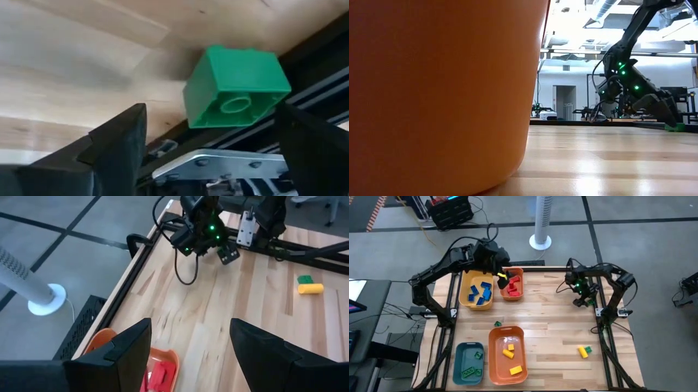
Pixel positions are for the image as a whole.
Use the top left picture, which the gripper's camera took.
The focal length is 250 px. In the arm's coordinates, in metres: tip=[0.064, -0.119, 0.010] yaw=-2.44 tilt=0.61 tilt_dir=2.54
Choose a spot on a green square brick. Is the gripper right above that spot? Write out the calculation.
Green square brick: at (237, 87)
Where the gripper would land: (208, 114)
Gap right in the picture: about 0.010 m
Gap up in the picture: about 0.021 m
Picture right, in the arm's axes = (cos(yaw), sin(yaw)) = (cos(-2.44), sin(-2.44)) = (-0.764, -0.645)
Picture up, in the arm's axes = (-sin(yaw), cos(yaw)) = (0.645, -0.764)
Move = gap right * picture right + gap up * picture up = 0.010 * (-0.764, -0.645) + 0.021 * (0.645, -0.764) = (0.006, -0.022) m
Target = tip + move = (0.064, -0.119) + (0.006, -0.022) = (0.070, -0.141) m
Distance to move = sqrt(0.006^2 + (-0.022)^2) = 0.023 m
Lined up (within 0.02 m)? 0.023 >= 0.02, so no
